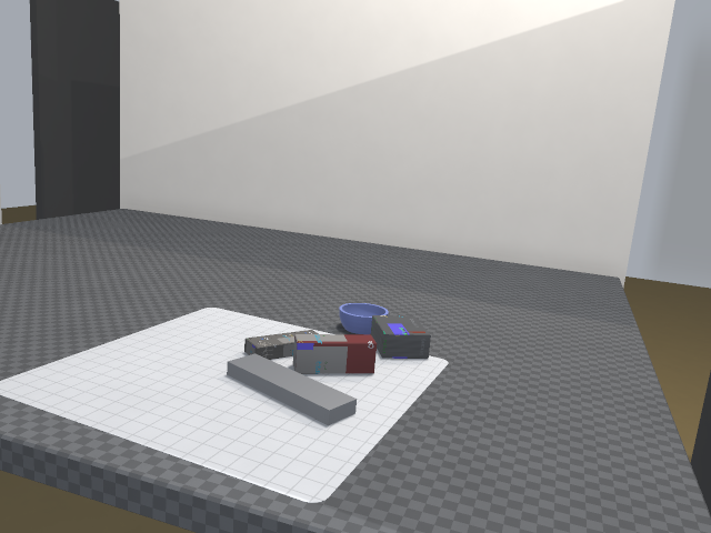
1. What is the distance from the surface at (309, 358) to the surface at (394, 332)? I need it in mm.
109
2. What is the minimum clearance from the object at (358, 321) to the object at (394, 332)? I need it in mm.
4
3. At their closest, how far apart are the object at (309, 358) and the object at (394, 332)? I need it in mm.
26
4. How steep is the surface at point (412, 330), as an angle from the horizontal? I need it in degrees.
2
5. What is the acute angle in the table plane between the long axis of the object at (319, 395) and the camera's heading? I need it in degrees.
50
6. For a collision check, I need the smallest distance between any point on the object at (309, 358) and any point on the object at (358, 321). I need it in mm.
89
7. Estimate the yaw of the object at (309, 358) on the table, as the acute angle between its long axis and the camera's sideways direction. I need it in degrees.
11
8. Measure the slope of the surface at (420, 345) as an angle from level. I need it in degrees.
90
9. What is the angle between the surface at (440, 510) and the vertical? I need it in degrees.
90
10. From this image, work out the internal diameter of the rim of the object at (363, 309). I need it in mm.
54
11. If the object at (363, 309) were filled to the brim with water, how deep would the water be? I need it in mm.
20
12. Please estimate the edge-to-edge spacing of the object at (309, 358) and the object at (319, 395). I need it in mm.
18
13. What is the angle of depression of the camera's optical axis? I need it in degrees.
12
